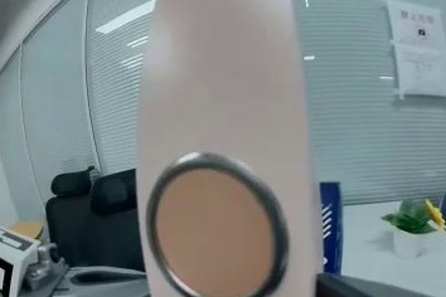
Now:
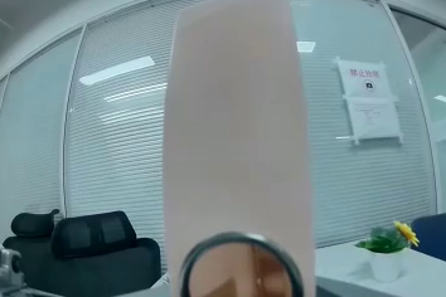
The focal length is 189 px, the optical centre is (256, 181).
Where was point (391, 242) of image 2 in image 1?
[418, 223]
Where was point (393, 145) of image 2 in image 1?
[441, 105]
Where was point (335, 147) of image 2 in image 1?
[376, 100]
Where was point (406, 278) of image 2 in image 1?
[425, 258]
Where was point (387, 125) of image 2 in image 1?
[437, 81]
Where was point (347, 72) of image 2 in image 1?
[397, 14]
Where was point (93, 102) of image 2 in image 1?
[114, 51]
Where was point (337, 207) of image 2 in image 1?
[369, 165]
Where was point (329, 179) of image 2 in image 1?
[365, 135]
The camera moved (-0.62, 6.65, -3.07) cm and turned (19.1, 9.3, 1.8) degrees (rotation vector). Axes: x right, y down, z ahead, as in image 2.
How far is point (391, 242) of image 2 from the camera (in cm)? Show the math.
Same point in image 1: (418, 223)
Lens distortion: too large to triangulate
Estimated depth ≈ 45.3 cm
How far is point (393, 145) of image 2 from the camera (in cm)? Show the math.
Same point in image 1: (441, 105)
Lens distortion: too large to triangulate
Estimated depth ≈ 90.7 cm
